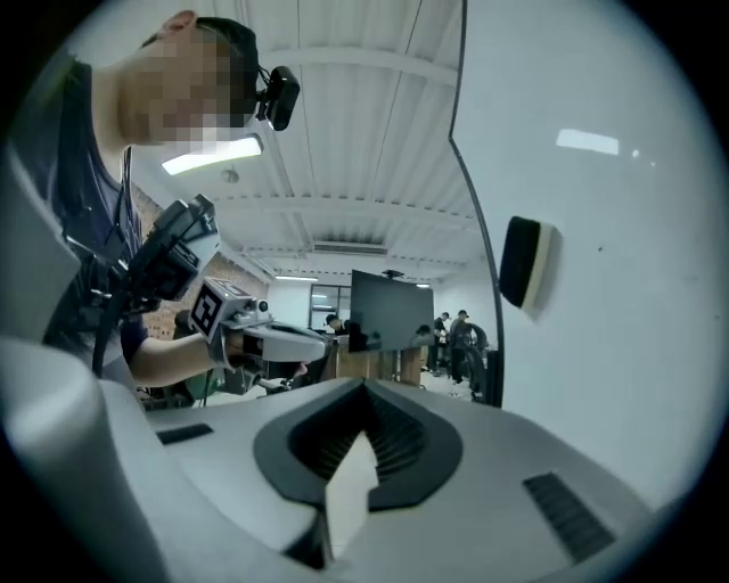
Operator: Nearer to camera: the spot at (252, 221), or the spot at (300, 384)?
Robot: The spot at (300, 384).
Operator: Please report the distance between the lens and the spot at (357, 314).
Robot: 144cm.
Operator: What's the range from the camera to the spot at (486, 161)?
Robot: 23cm.
Operator: How far does the camera sit from the spot at (239, 279)?
Robot: 363cm.
Operator: Tell me how far it is between the spot at (239, 279) and the spot at (300, 384).
Robot: 353cm.
Operator: How far is the spot at (276, 218) beyond the spot at (327, 178) as seen from the camera?
Robot: 74cm.
Operator: The spot at (327, 178) to the spot at (357, 314), how far?
Robot: 170cm.
